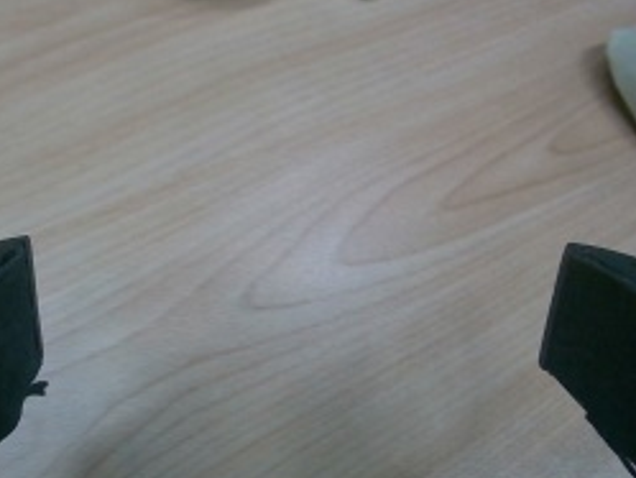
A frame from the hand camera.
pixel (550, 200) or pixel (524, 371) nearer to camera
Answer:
Pixel (524, 371)
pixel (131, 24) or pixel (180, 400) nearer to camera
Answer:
Pixel (180, 400)
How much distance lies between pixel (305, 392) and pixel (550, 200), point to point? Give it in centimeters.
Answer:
Approx. 10.0 centimeters
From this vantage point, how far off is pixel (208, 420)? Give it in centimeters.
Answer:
Approx. 11.6 centimeters
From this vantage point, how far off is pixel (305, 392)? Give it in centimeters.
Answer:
Approx. 12.4 centimeters
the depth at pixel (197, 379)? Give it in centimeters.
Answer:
Approx. 12.1 centimeters
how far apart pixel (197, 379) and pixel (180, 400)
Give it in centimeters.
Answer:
Approx. 0.6 centimeters
